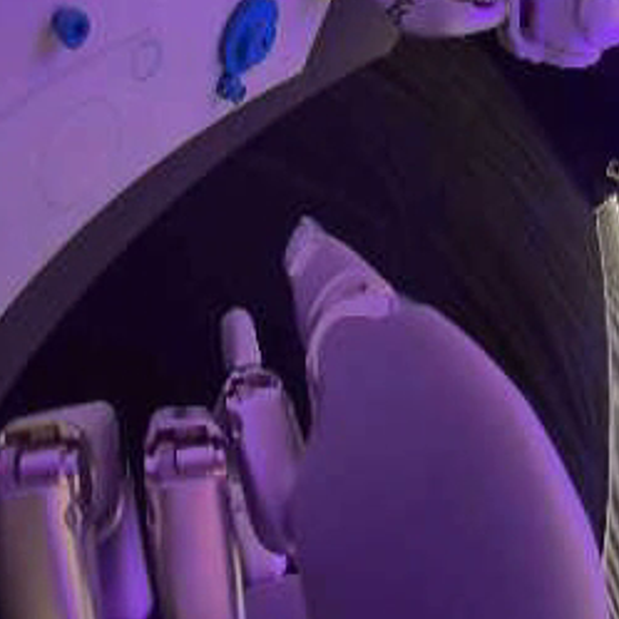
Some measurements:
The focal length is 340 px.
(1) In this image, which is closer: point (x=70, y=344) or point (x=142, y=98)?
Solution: Point (x=142, y=98)
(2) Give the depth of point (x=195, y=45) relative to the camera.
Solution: 21.1 centimeters
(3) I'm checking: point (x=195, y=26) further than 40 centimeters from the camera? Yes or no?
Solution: No
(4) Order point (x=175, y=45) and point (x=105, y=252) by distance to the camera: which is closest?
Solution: Point (x=175, y=45)
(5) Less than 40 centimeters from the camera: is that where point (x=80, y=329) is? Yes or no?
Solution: Yes
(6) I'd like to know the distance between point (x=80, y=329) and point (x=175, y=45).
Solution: 20.7 centimeters
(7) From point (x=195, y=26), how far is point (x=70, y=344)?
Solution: 23.1 centimeters
